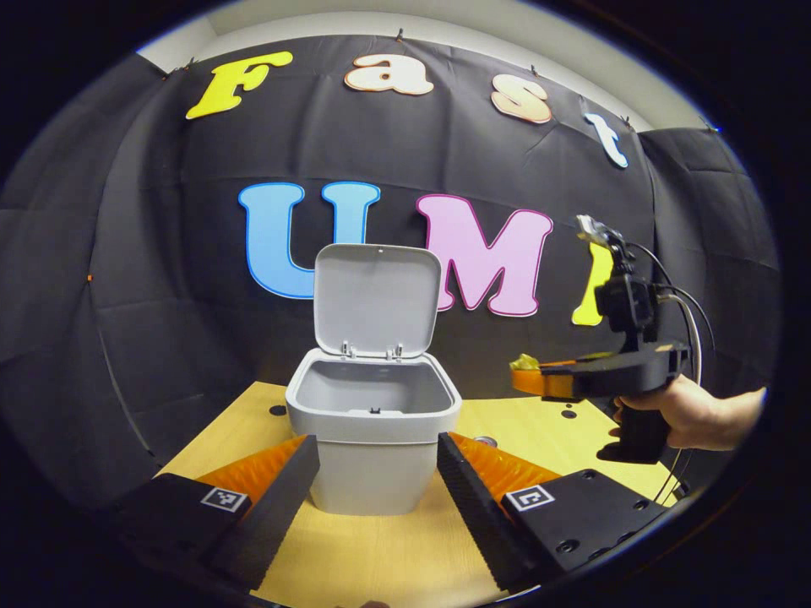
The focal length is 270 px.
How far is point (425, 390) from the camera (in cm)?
43.5
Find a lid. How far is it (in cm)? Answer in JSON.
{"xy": [377, 279], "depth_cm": 41.2}
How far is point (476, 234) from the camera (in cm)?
57.3
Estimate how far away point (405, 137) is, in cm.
49.9
